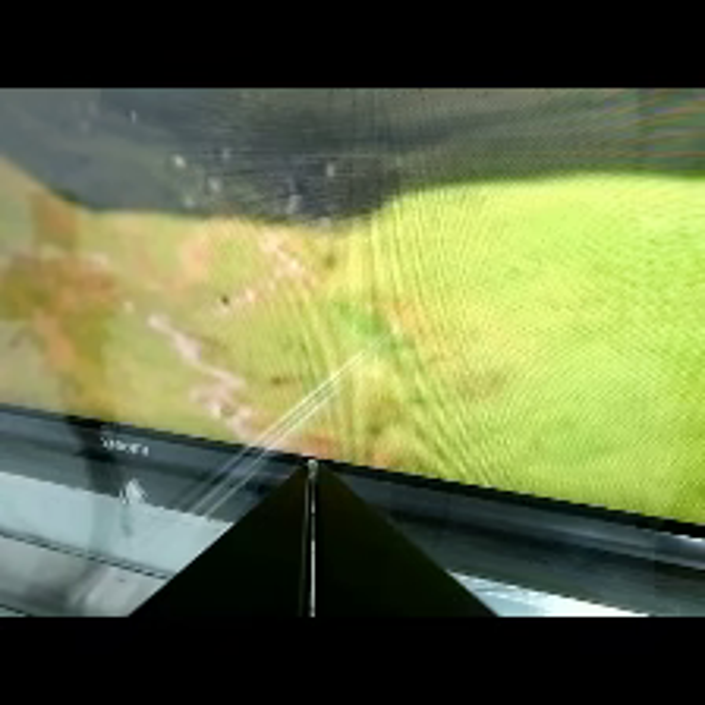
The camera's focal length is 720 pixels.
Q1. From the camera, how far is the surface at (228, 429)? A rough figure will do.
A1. approximately 36 cm

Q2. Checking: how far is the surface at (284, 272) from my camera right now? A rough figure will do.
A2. approximately 32 cm

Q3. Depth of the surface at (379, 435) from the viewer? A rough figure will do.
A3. approximately 33 cm

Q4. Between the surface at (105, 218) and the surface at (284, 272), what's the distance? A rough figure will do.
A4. approximately 10 cm

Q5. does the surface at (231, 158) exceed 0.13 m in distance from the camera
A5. yes

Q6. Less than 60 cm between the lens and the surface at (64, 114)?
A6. yes

